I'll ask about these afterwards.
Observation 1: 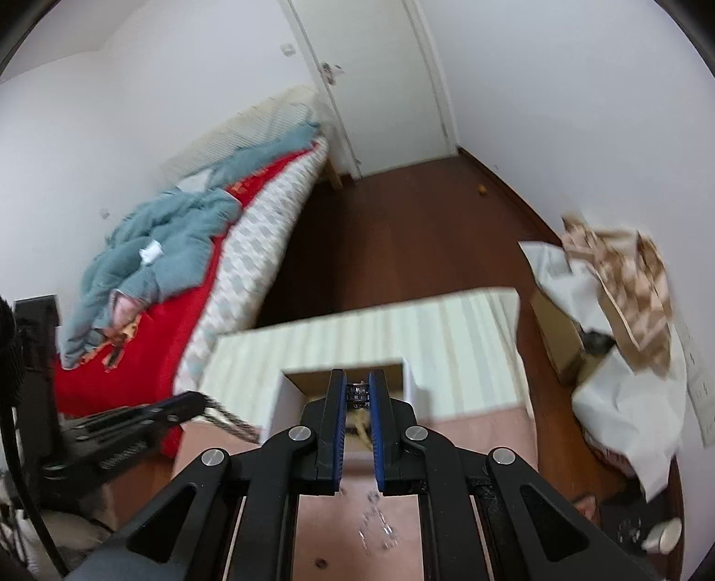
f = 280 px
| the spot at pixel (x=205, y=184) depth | 6.3 feet |
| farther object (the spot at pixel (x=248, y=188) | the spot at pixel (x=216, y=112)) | the spot at pixel (x=216, y=112) |
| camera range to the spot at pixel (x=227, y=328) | 2.0 feet |
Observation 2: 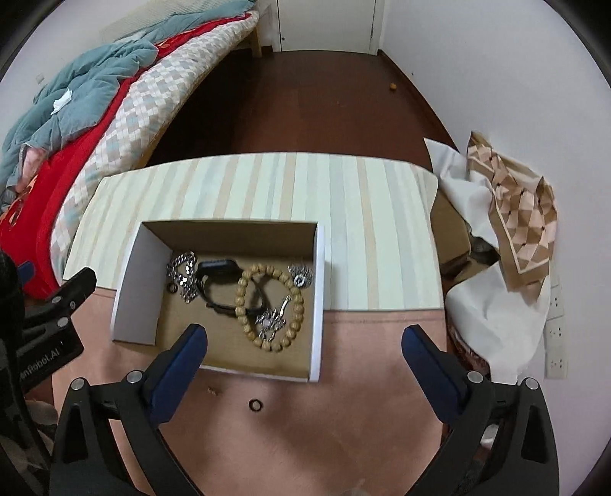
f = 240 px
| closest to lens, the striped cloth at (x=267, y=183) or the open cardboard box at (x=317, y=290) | the open cardboard box |
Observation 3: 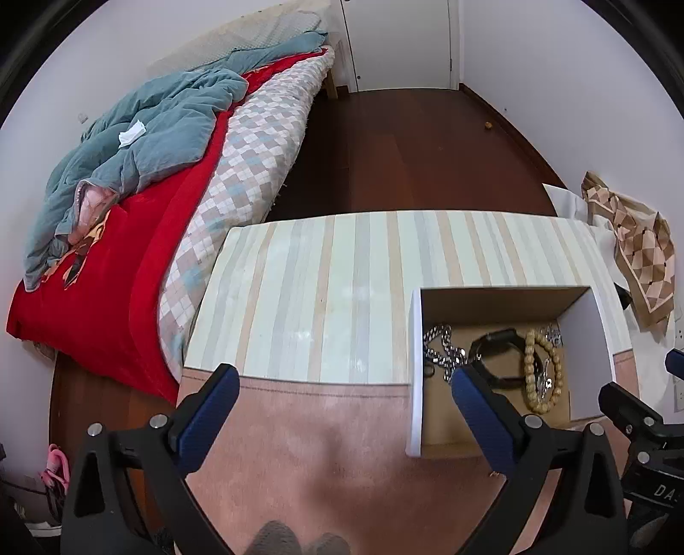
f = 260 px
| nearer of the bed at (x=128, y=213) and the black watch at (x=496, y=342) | the black watch |
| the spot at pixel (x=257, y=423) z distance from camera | 0.7 feet |
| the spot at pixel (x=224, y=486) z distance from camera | 0.6 feet |
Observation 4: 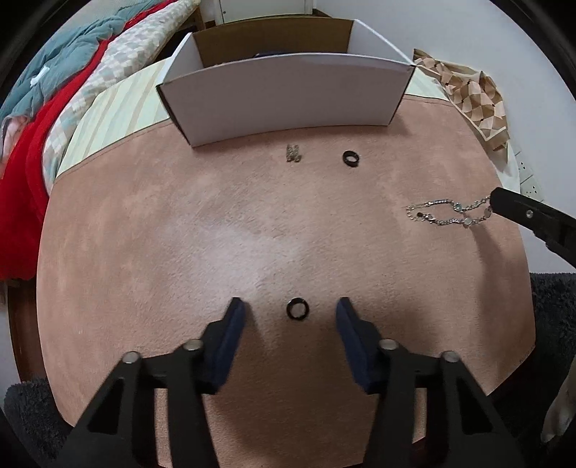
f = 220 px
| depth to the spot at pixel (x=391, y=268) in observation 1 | 4.3 feet |
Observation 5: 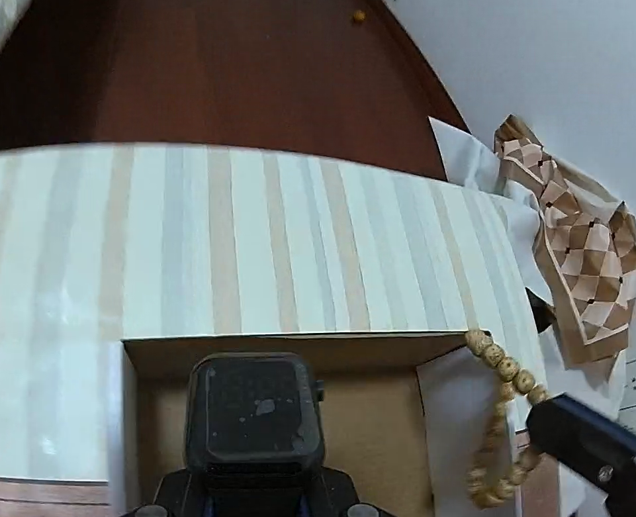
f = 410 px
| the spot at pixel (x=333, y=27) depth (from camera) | 4.4 feet |
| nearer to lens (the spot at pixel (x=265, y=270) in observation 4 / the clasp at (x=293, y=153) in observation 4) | the spot at pixel (x=265, y=270) in observation 4 |
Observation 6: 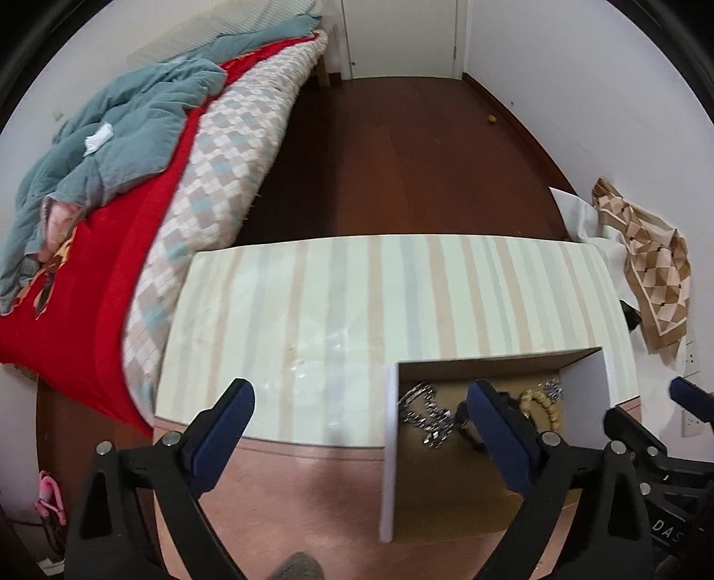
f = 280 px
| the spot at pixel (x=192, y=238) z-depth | 1.0 feet |
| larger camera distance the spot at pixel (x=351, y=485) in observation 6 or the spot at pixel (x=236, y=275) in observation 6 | the spot at pixel (x=236, y=275) in observation 6 |
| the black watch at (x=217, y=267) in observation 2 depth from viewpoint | 0.7 feet |
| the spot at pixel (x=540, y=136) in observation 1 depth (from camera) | 2.8 feet |
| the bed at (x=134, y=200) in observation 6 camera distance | 1.0 feet |
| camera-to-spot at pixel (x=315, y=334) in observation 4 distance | 0.4 feet |
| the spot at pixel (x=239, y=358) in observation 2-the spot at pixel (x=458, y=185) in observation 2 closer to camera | the spot at pixel (x=239, y=358) in observation 2 |
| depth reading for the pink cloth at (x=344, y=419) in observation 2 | 0.6 feet |
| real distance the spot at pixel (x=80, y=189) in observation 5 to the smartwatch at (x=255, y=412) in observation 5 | 0.7 feet |
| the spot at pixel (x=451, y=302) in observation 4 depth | 0.4 feet |
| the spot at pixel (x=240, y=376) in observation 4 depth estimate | 0.4 feet |
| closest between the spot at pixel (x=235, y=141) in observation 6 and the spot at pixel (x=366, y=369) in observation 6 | the spot at pixel (x=366, y=369) in observation 6 |
